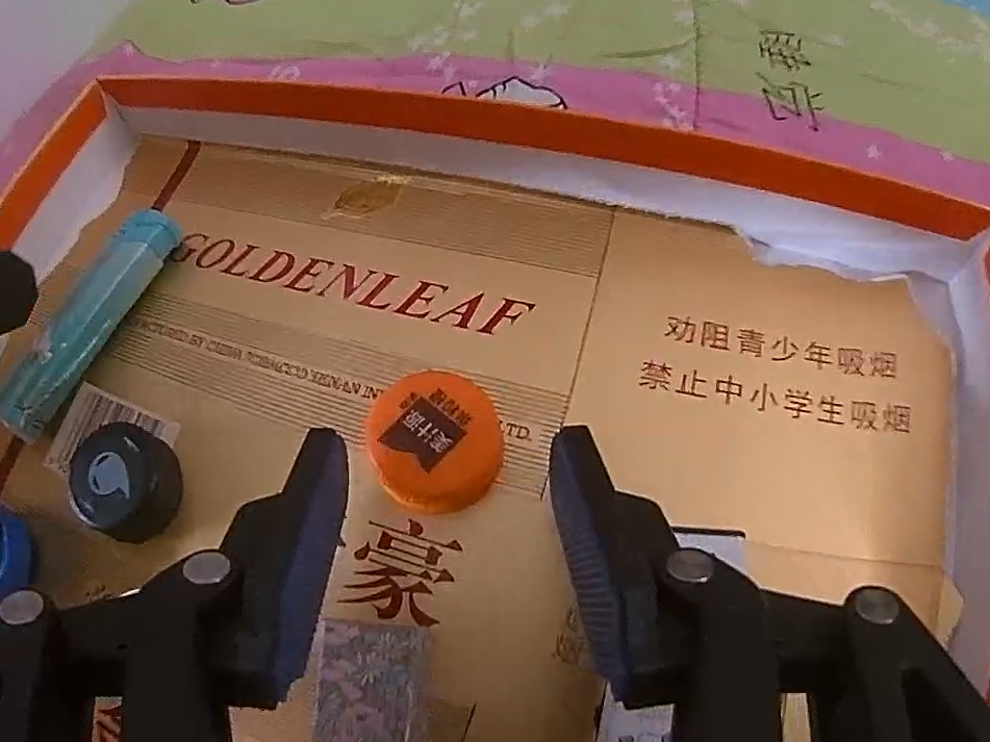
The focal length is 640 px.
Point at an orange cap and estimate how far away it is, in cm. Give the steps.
Location: (434, 428)
Edge pixels: (409, 375), (463, 508)
Size in the image = √((463 − 409)² + (508 − 375)²) = 144 px
Actual size ≈ 3.2 cm
Depth = focal length × actual size / size in the image = 640 × 3.2 / 144 = 14.2 cm
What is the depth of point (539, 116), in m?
0.16
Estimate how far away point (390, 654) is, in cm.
10.2
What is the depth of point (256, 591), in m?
0.07
